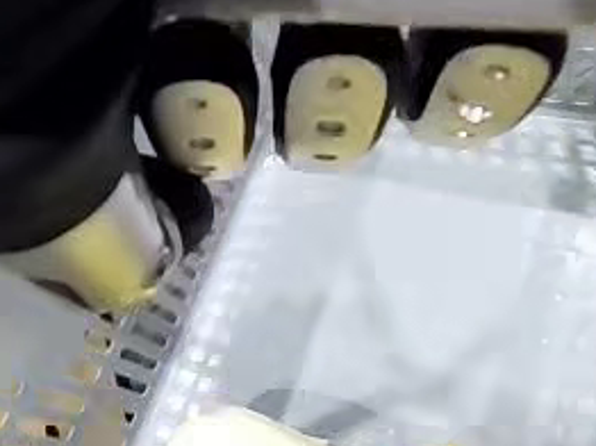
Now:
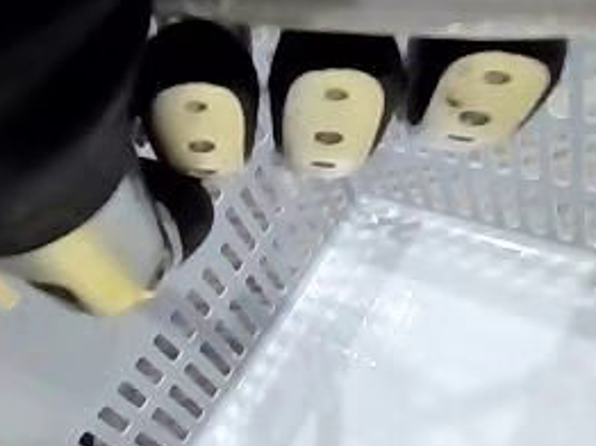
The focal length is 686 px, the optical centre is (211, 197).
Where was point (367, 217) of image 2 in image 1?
hidden
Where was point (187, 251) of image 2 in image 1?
on the gripper
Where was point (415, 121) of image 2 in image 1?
on the gripper
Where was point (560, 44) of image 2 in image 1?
on the gripper
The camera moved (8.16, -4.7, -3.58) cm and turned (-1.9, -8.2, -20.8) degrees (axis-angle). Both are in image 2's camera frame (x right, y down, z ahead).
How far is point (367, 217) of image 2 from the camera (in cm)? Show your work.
Match in image 1: hidden, so can't triangulate
Depth ≈ 36.6 cm
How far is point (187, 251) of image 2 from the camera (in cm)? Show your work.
Match in image 1: it moves with the camera, so can't triangulate
Depth ≈ 12.3 cm
